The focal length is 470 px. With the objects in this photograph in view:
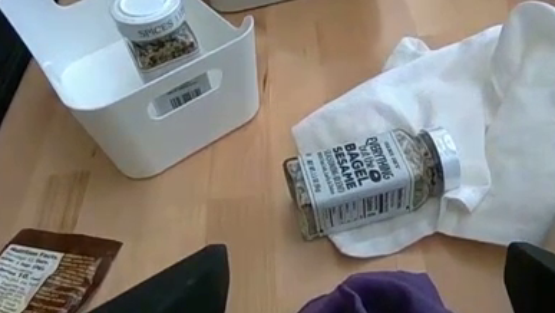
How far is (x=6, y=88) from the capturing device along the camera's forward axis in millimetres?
458

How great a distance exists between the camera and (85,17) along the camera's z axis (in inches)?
17.99

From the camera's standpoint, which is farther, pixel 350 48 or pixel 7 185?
pixel 350 48

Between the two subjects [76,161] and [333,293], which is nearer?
[333,293]

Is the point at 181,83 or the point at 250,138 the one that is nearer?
the point at 181,83

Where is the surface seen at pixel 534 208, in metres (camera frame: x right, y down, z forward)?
(0.153, 0.031, 0.262)

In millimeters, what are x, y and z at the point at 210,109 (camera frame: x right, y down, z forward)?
(-49, -34, 353)

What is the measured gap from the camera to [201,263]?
0.092m

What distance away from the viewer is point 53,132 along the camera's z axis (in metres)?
0.414

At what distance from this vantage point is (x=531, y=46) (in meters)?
0.316

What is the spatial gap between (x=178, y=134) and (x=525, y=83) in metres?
0.247

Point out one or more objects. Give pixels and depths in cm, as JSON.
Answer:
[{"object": "white-capped jar", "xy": [157, 26], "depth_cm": 30.2}, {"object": "labelled jar", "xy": [376, 180], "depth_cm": 27.7}]

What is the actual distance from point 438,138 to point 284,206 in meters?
0.115

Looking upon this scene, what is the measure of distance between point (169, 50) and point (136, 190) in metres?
0.109

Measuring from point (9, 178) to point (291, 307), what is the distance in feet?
0.832

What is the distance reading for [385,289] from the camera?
0.658 feet

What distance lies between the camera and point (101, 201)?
1.171 feet

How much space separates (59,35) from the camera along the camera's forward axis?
45.2 centimetres
